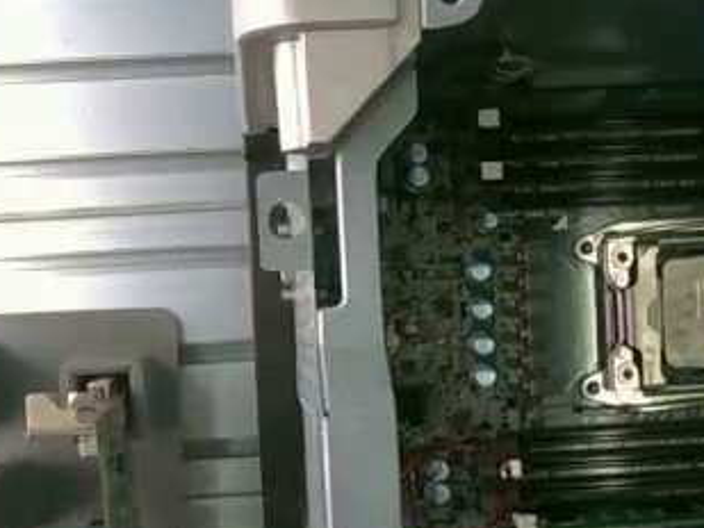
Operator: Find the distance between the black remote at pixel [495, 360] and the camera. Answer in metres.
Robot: There isn't a black remote in this view.
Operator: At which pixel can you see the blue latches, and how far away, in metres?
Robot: I can't spot any blue latches.
